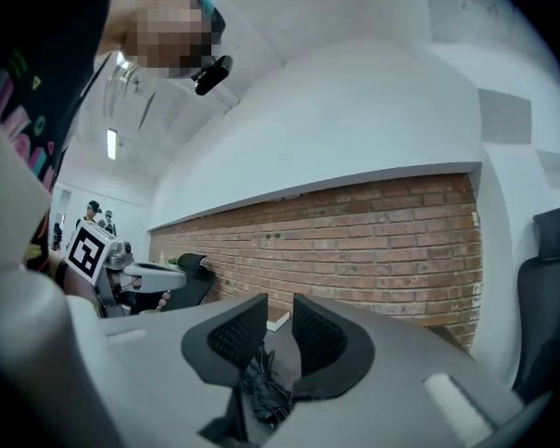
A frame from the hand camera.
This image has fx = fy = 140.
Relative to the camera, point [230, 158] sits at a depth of 107.5 centimeters.
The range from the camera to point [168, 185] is 224.9 centimeters.
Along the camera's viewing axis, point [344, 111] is 58.7 centimeters out.
